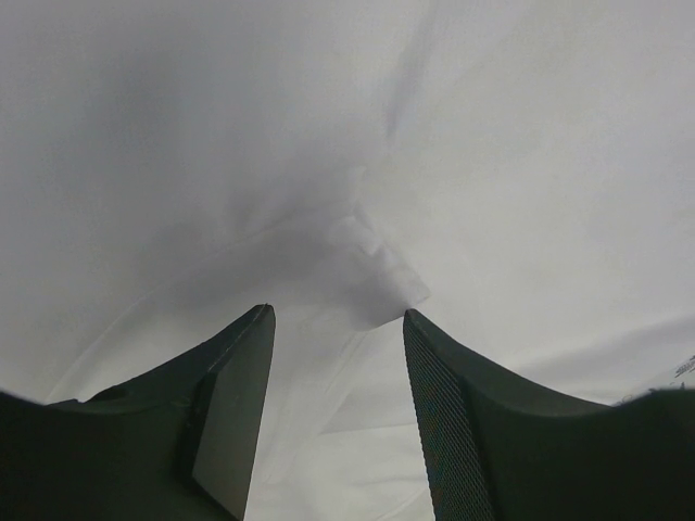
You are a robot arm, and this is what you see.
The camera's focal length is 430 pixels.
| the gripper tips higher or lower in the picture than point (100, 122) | lower |
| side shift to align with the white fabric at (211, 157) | left: 1.6 inches |
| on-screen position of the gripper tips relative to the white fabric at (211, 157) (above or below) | below |
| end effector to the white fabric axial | 1.3 inches |
